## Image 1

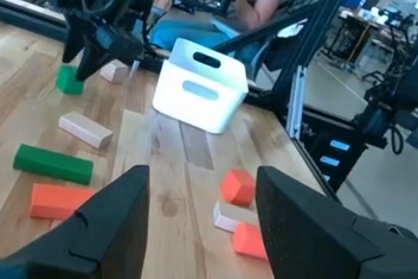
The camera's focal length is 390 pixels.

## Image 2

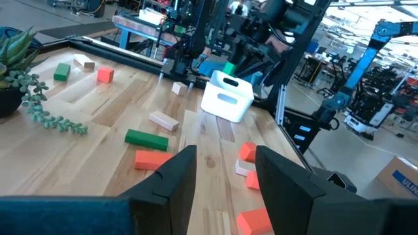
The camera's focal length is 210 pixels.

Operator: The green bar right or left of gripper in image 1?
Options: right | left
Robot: left
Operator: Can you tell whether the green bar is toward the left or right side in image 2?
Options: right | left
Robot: left
